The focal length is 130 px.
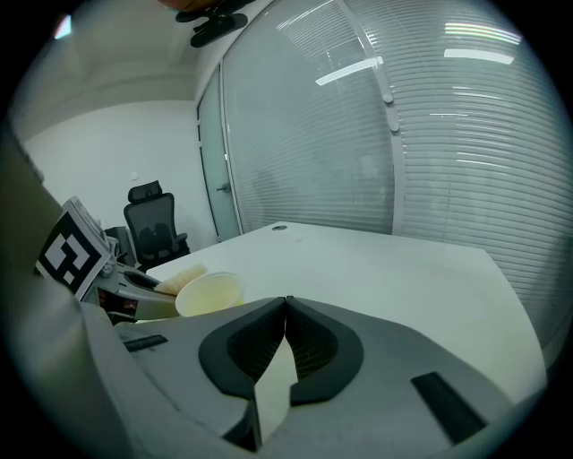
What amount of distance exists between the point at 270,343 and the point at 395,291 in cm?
19.9

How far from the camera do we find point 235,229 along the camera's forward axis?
1.248m

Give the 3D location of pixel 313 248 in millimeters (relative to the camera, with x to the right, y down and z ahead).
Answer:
(70, 55, 353)

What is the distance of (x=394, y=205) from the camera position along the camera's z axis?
0.362 m

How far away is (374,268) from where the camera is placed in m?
0.230

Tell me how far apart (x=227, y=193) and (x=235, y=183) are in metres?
0.193

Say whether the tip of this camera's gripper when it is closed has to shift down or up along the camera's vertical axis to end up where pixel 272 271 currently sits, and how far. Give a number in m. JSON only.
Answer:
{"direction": "down", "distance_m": 0.039}

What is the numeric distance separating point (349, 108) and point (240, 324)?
61.5 centimetres

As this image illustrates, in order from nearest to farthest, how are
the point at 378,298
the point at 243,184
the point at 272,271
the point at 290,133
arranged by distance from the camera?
1. the point at 378,298
2. the point at 272,271
3. the point at 290,133
4. the point at 243,184

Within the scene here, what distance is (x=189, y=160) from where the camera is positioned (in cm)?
144.3

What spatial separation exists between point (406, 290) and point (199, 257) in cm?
51.2

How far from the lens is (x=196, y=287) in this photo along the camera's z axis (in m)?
0.128

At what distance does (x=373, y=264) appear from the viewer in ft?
0.793

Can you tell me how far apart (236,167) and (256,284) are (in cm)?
97.4

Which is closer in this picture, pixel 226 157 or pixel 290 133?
pixel 290 133

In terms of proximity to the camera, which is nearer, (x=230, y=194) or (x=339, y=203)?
(x=339, y=203)

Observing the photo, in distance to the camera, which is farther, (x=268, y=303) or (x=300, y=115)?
(x=300, y=115)

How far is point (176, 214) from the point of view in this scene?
1.441 metres

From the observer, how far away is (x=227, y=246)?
0.441 meters

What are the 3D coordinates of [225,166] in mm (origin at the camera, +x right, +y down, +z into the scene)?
(-551, -545, 1068)

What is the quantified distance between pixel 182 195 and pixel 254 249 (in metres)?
1.717

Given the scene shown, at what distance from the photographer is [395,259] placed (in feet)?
0.790

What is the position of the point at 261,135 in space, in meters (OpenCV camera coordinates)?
(-0.149, -0.532, 0.684)

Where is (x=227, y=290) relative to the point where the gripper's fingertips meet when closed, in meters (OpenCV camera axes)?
(-0.062, 0.020, 0.034)

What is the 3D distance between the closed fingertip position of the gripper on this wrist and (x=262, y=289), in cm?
13.8

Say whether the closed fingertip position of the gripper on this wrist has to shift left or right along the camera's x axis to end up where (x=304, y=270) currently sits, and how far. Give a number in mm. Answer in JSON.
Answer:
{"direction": "right", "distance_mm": 42}

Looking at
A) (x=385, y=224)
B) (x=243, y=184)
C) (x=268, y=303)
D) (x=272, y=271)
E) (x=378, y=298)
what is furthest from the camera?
(x=243, y=184)
